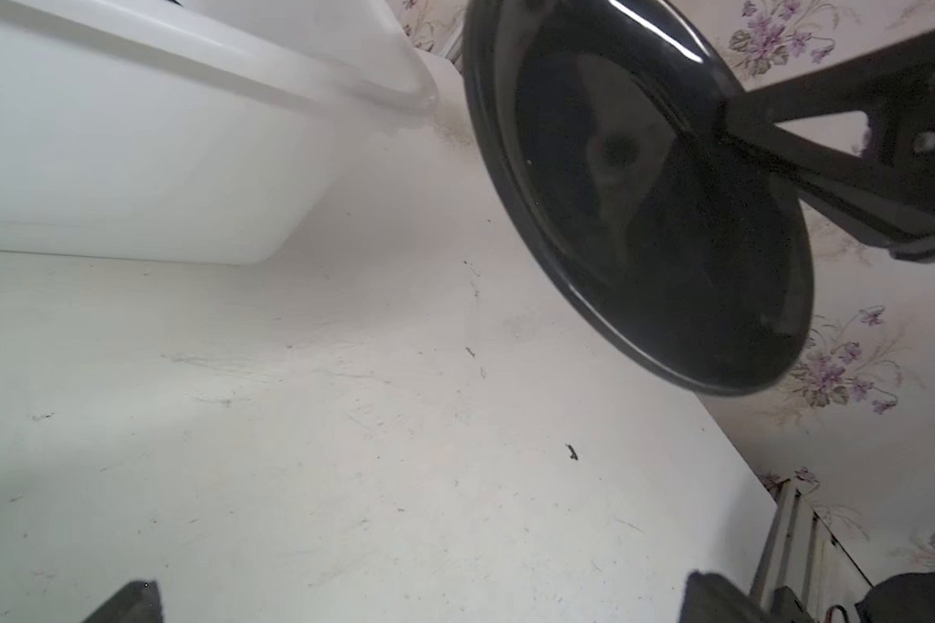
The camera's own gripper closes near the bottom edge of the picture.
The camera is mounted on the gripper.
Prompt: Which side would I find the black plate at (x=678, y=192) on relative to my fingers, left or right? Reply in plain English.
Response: For alignment with the black plate at (x=678, y=192), the direction of travel is right.

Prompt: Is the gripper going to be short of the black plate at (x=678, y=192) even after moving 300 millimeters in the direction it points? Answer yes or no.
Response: no

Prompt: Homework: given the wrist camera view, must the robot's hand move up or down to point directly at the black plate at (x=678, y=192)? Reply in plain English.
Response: As shown by the wrist cam, the gripper reaches the black plate at (x=678, y=192) in aim by moving up.

